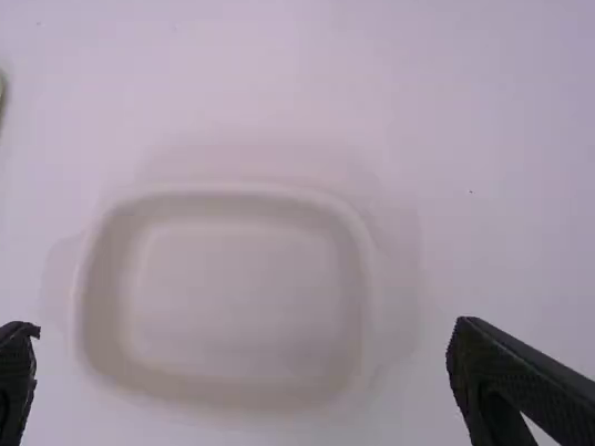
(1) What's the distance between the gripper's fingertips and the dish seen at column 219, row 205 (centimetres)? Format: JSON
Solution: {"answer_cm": 21.2}
